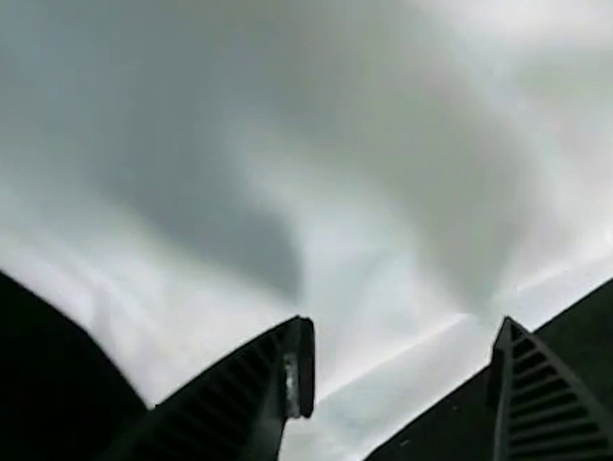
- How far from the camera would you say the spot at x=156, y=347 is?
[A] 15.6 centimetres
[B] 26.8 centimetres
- A
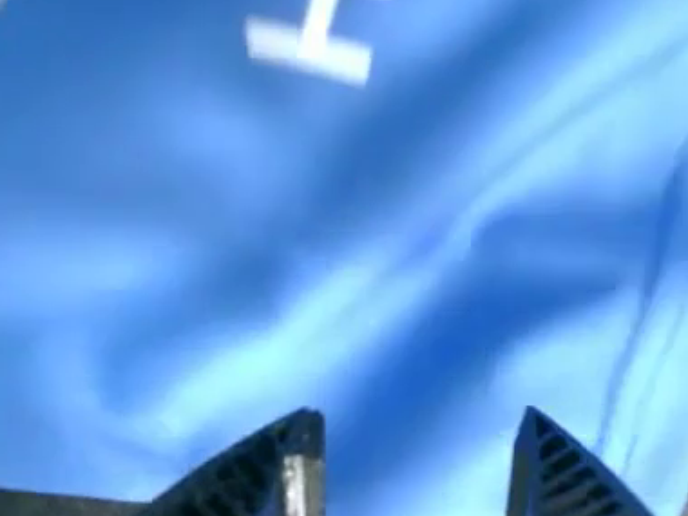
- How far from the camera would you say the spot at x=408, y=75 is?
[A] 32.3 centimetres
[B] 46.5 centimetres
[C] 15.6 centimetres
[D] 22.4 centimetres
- C
